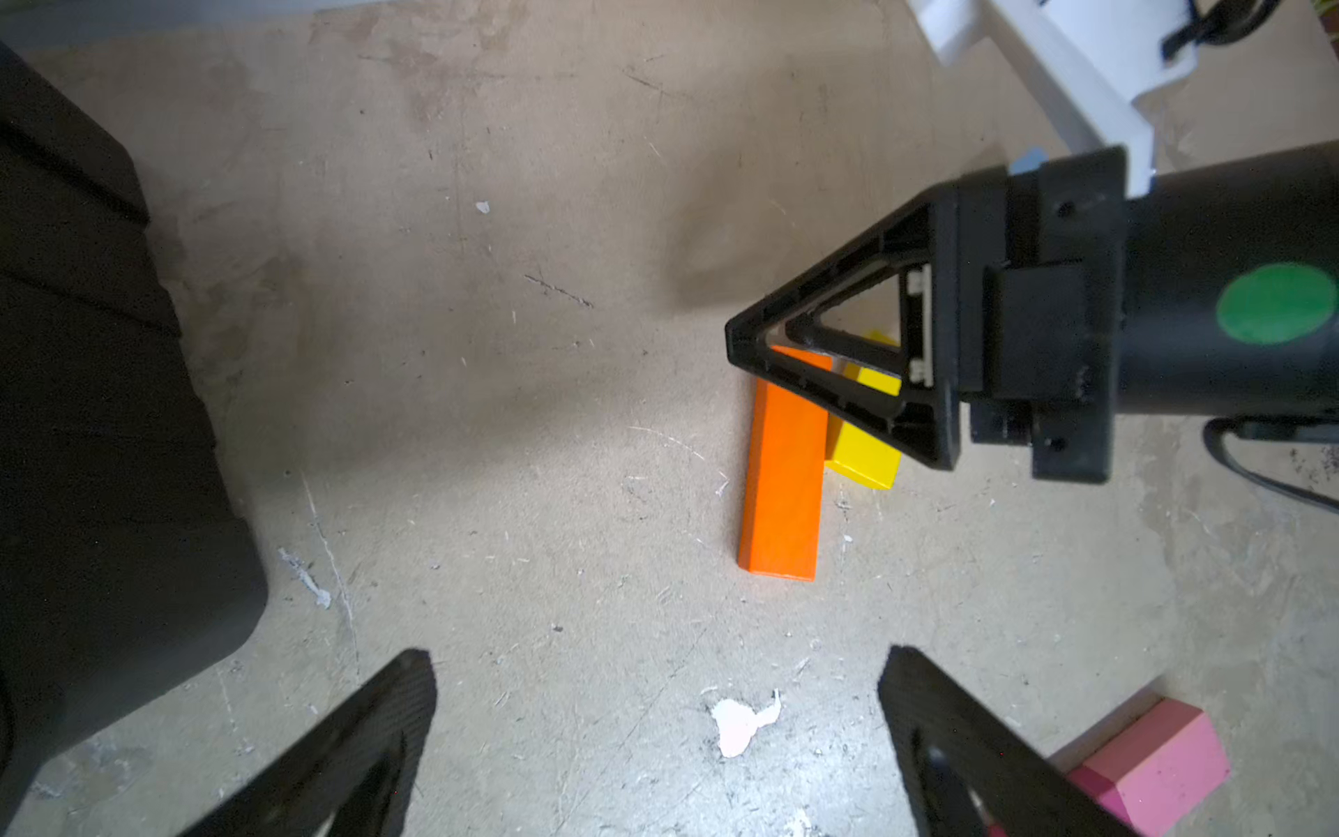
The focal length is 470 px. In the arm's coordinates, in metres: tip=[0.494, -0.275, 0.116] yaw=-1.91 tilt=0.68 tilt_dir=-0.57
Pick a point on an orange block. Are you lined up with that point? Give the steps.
Orange block: pixel (783, 492)
Where the gripper would land if lowered straight down: (621, 592)
Gap right in the picture: about 0.065 m
Gap up in the picture: about 0.037 m
Picture right, in the arm's axes = (cos(yaw), sin(yaw)) = (cos(-1.91), sin(-1.91)) = (-0.333, -0.943)
Picture up, in the arm's axes = (-sin(yaw), cos(yaw)) = (0.943, -0.333)
Move = gap right * picture right + gap up * picture up = 0.065 * (-0.333, -0.943) + 0.037 * (0.943, -0.333) = (0.013, -0.074) m
Goal = tip + move = (0.494, -0.275) + (0.013, -0.074) = (0.507, -0.349) m
Length of the move = sqrt(0.013^2 + (-0.074)^2) = 0.075 m
Lined up (within 0.02 m)? 0.075 >= 0.02, so no
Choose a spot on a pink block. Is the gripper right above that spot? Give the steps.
Pink block: pixel (1164, 765)
Where the gripper would land if lowered straight down: (621, 592)
Gap right in the picture: about 0.241 m
Gap up in the picture: about -0.074 m
Picture right, in the arm's axes = (cos(yaw), sin(yaw)) = (cos(-1.91), sin(-1.91)) = (-0.333, -0.943)
Picture up, in the arm's axes = (-sin(yaw), cos(yaw)) = (0.943, -0.333)
Move = gap right * picture right + gap up * picture up = 0.241 * (-0.333, -0.943) + (-0.074) * (0.943, -0.333) = (-0.150, -0.203) m
Goal = tip + move = (0.494, -0.275) + (-0.150, -0.203) = (0.344, -0.478) m
Length of the move = sqrt((-0.150)^2 + (-0.203)^2) = 0.252 m
Lined up (within 0.02 m)? 0.252 >= 0.02, so no
